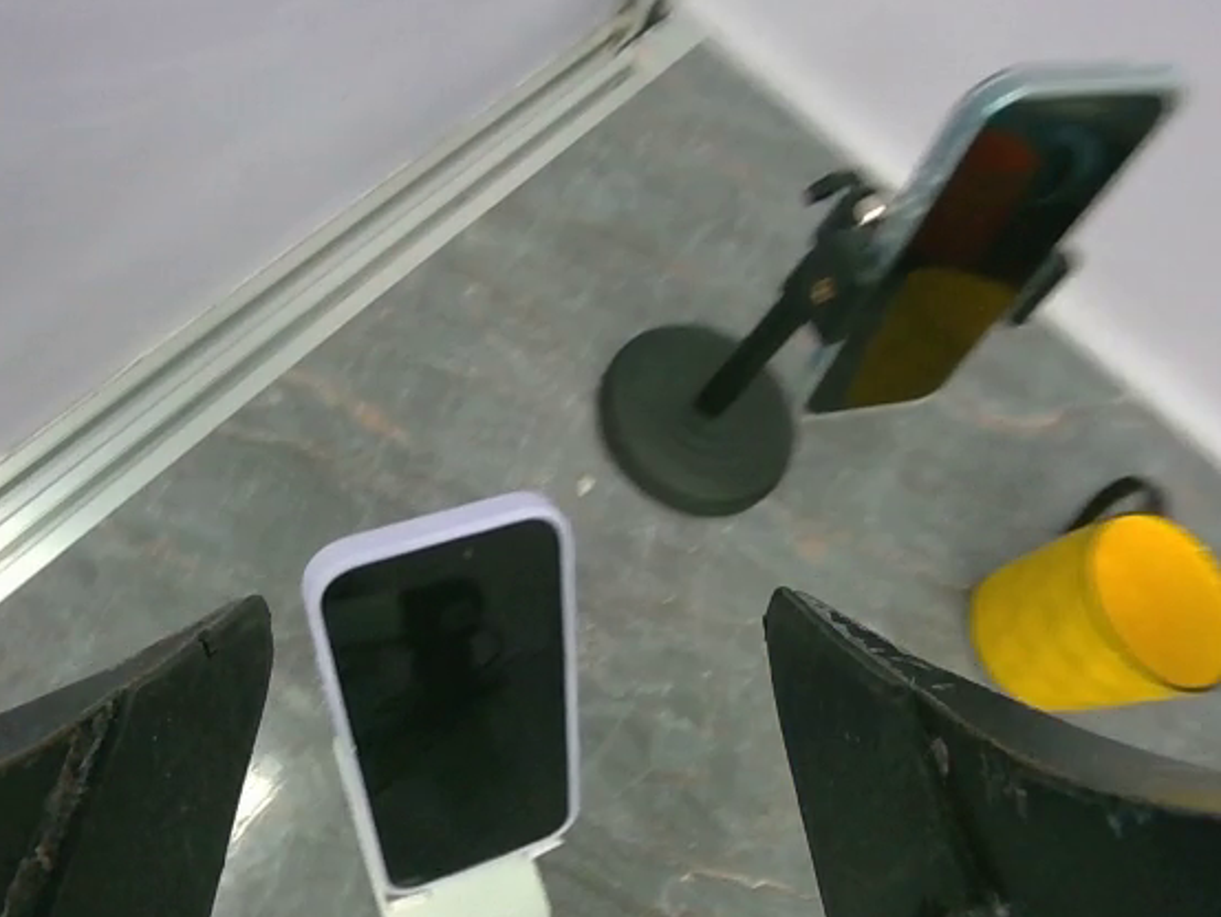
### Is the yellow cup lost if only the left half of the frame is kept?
yes

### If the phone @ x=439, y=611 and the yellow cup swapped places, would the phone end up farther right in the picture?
yes

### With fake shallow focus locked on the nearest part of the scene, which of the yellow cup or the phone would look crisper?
the phone

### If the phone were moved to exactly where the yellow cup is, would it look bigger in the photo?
no

